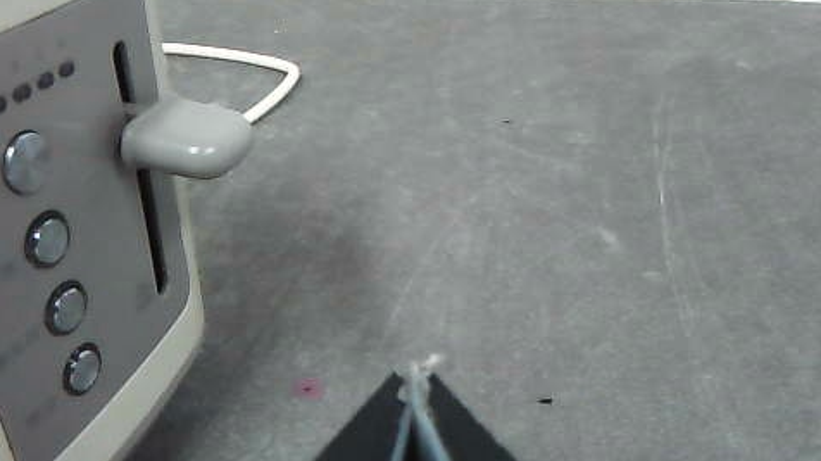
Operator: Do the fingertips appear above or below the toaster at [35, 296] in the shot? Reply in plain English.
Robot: The fingertips appear below the toaster at [35, 296] in the shot.
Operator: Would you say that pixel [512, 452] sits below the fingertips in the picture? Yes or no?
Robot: Yes.
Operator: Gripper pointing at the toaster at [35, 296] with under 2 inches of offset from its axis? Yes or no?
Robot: no
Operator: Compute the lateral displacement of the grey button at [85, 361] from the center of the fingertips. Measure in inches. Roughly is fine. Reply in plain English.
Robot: Roughly 4 inches to the left for the grey button at [85, 361].
